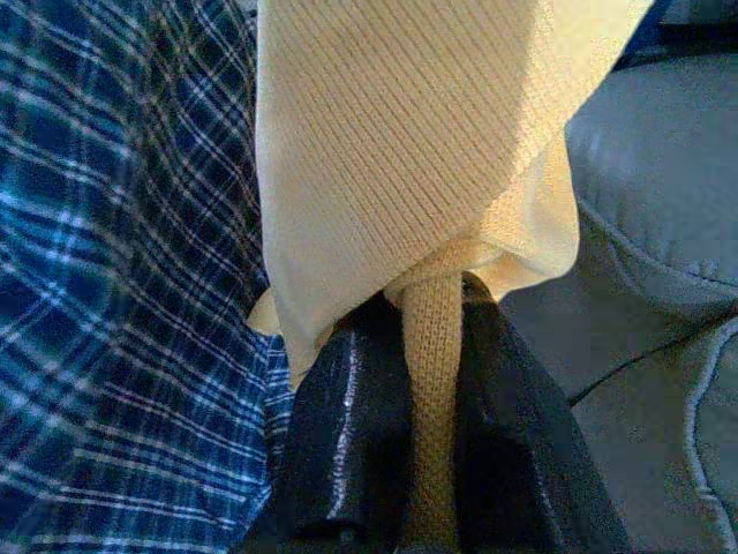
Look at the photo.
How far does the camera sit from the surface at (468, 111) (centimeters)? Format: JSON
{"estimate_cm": 6.1}

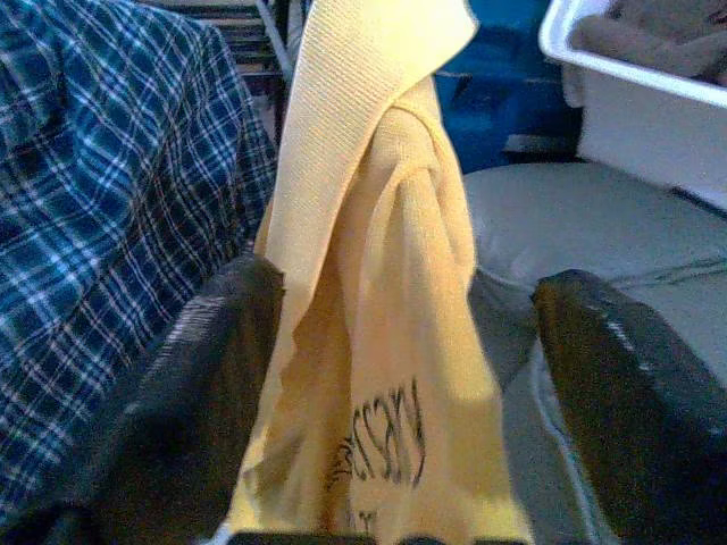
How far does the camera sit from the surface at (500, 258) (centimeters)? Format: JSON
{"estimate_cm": 41.3}

